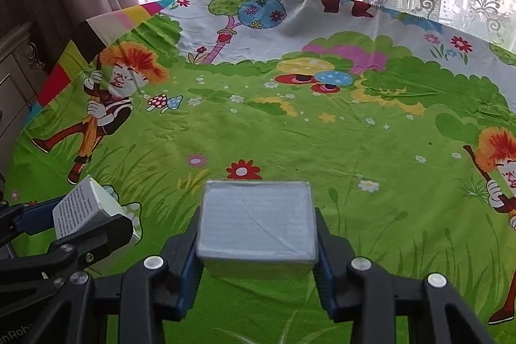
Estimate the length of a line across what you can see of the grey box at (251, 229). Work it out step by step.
True span ≈ 4.3 cm
Endpoints: (198, 229), (316, 230)
Apparent span = √((316 − 198)² + (230 − 229)²) = 118 px
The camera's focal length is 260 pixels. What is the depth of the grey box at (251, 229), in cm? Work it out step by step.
Distance = focal length × true span / apparent span = 260 × 4.3 / 118 = 9.5 cm
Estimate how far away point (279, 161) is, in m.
0.275
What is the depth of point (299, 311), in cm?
17.2
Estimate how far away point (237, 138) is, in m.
0.305
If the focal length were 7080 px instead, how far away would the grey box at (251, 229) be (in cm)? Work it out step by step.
Distance = focal length × true span / apparent span = 7080 × 4.3 / 118 = 258.0 cm
